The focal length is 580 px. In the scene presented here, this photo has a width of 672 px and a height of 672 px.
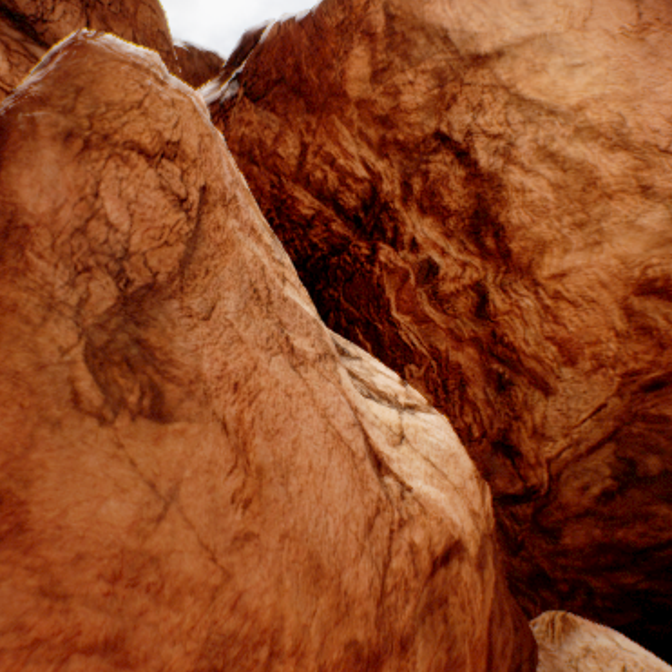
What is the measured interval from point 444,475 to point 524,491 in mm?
10560

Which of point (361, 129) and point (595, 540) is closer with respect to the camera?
point (595, 540)

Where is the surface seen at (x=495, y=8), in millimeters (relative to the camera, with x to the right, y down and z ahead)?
(4374, -9219, 16316)

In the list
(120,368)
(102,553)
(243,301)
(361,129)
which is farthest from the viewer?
(361,129)

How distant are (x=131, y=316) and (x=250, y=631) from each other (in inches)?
104

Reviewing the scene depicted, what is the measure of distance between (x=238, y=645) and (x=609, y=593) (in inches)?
634

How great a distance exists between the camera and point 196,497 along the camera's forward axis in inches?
170

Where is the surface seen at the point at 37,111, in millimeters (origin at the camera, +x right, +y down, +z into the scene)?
(-2650, -1990, 4791)

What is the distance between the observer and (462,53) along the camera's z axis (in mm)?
16175

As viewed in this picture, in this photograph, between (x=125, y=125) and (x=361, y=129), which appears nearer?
(x=125, y=125)

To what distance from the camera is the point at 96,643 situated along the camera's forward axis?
11.9ft

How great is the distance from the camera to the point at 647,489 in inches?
645

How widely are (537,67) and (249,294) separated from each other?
13.3m

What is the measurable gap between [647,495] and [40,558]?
54.2 feet

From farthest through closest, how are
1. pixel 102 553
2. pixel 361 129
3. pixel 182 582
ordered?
pixel 361 129
pixel 182 582
pixel 102 553

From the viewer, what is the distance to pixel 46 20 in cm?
1826

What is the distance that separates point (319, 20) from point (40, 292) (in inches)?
644

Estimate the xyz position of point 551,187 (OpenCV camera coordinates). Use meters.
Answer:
(5.55, -3.94, 15.64)

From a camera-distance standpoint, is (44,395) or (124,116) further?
(124,116)

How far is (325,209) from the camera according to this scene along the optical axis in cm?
2024

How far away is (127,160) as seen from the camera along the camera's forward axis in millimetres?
5149

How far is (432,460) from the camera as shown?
766 cm

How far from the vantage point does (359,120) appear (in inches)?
711
